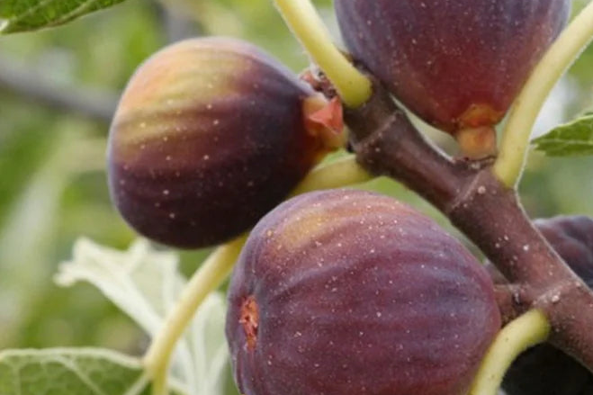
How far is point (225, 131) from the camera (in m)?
0.519
